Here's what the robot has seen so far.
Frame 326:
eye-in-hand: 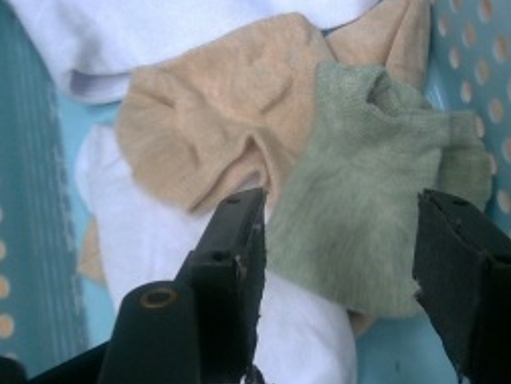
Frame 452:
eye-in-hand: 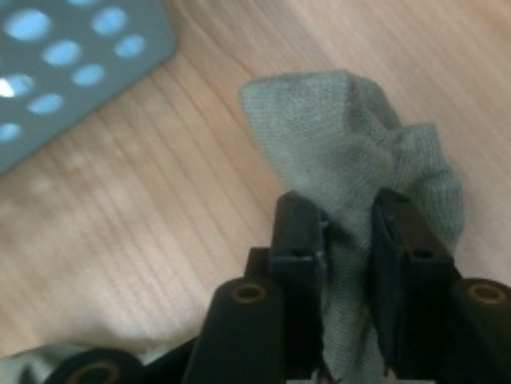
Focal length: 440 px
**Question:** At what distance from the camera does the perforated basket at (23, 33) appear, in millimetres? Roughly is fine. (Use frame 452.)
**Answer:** 106 millimeters

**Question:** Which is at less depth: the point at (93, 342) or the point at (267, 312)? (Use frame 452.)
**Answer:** the point at (267, 312)

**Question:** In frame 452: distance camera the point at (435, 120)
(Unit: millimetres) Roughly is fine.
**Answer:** 150 millimeters

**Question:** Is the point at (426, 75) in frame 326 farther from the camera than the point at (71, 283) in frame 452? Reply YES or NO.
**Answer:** YES

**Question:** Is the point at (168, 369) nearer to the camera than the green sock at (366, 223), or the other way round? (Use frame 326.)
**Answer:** the point at (168, 369)

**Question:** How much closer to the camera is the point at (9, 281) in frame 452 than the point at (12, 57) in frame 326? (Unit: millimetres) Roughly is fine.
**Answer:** 67 millimeters

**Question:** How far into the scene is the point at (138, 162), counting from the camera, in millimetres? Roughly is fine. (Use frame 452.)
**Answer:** 156 millimeters

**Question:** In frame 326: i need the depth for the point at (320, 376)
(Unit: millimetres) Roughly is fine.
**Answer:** 150 millimeters

